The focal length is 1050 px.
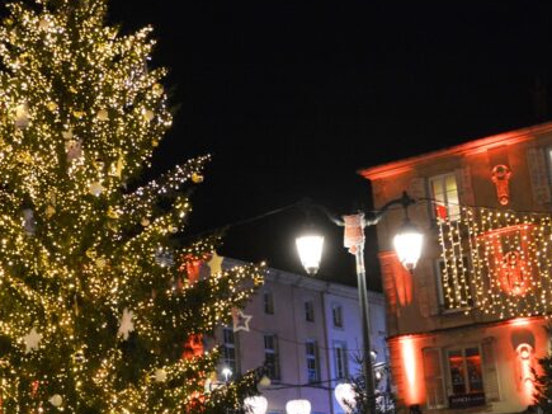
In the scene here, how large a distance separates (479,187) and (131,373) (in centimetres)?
2695

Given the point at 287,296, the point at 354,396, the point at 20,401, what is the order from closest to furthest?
the point at 20,401 → the point at 354,396 → the point at 287,296

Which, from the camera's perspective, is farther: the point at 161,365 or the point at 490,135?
the point at 490,135

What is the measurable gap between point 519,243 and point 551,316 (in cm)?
303

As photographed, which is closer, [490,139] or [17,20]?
[17,20]

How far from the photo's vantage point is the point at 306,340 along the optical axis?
6025cm

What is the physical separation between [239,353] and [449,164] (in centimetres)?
1732

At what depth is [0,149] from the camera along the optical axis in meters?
19.5

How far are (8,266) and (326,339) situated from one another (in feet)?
146

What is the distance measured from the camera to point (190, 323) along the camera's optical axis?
766 inches

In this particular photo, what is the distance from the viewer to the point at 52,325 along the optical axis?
1816cm

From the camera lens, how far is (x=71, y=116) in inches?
780

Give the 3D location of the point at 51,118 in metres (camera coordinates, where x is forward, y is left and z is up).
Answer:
(19.74, 4.27, 1.69)

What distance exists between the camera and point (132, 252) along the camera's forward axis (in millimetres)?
19083

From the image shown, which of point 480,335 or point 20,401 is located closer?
point 20,401

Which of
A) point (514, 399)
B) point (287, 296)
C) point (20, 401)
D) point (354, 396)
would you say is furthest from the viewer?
point (287, 296)

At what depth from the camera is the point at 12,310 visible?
18.3 metres

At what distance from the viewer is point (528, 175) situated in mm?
42016

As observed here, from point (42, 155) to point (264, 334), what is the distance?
128 feet

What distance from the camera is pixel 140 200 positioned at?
20114 millimetres

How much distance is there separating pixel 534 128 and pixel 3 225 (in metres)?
27.4

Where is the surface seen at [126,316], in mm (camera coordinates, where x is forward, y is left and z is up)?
(18427, 2641, -1943)

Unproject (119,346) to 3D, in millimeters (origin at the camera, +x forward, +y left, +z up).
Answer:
(18455, 2759, -2466)
